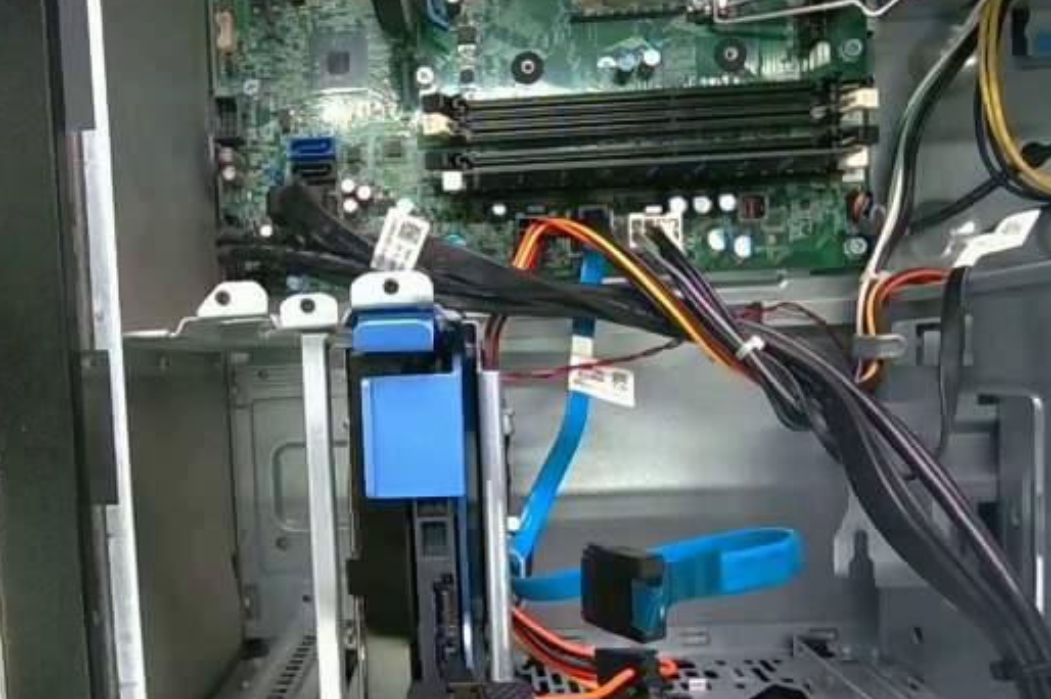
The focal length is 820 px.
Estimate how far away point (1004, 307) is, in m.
0.227
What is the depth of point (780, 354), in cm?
25.1
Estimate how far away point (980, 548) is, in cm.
20.5
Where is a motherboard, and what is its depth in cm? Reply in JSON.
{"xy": [483, 70], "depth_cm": 30.6}
